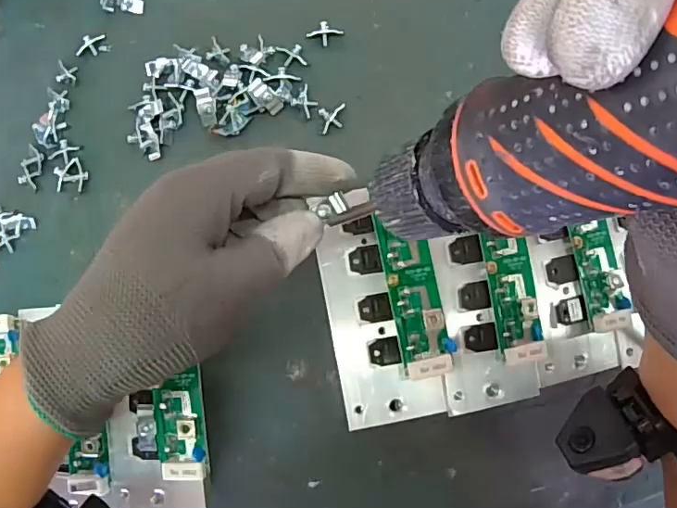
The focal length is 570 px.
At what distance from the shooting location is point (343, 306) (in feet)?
1.013

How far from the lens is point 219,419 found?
0.347 meters

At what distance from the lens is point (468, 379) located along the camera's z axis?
30.6cm

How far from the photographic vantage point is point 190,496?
0.291m

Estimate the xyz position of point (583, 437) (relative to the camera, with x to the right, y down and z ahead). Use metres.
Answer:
(0.102, 0.074, 0.211)

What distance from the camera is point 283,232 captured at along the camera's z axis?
0.743 ft

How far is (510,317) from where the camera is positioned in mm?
300

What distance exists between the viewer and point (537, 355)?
0.949 feet

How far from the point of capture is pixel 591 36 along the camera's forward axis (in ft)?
0.262

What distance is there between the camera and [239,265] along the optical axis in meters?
0.209
